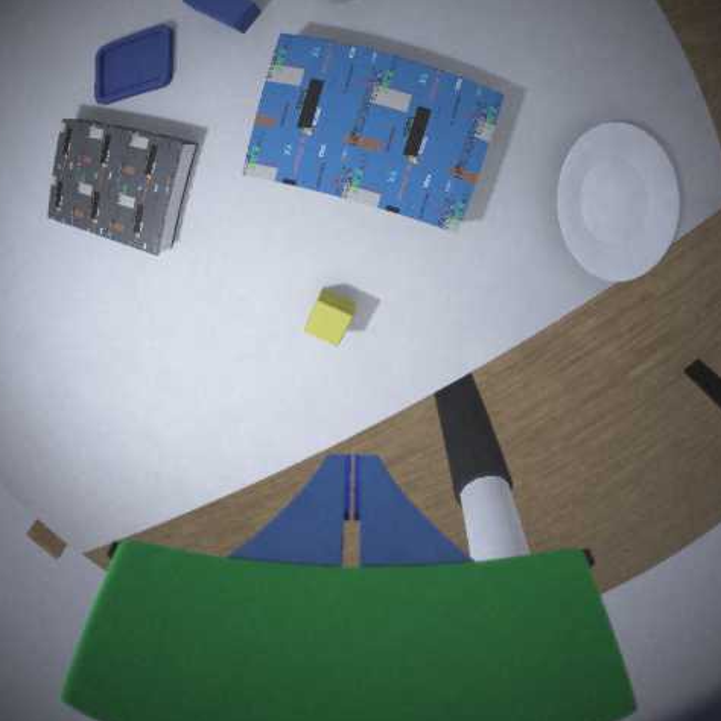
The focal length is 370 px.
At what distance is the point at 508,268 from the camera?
36.4cm

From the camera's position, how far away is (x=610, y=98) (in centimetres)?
25.8

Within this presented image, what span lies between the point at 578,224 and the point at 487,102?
0.16 meters

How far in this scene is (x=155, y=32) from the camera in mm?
233

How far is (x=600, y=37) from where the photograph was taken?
22.3 centimetres

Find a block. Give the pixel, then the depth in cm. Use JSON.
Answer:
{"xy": [222, 5], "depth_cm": 21.2}

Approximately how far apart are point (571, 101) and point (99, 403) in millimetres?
746

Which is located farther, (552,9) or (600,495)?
(600,495)

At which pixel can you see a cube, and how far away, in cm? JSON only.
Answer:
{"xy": [330, 317], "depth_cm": 35.9}

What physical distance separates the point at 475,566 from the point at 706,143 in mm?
547

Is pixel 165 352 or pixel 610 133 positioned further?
pixel 165 352

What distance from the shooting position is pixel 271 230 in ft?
1.16

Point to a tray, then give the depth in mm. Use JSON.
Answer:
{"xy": [134, 64], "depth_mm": 253}

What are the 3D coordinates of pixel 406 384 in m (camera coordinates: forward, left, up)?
(0.440, -0.055, -0.028)

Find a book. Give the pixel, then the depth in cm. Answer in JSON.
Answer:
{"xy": [371, 130], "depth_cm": 27.3}

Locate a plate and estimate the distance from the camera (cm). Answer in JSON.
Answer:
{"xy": [618, 201], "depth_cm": 31.2}

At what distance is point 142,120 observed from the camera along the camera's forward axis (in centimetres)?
29.0

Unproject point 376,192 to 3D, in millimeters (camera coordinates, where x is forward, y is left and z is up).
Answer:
(301, -14, 147)

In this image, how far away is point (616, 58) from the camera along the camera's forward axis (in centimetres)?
23.2

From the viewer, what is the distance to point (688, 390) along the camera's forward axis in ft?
5.07

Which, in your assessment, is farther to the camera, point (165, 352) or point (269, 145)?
point (165, 352)

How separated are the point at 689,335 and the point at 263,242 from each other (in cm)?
207.5
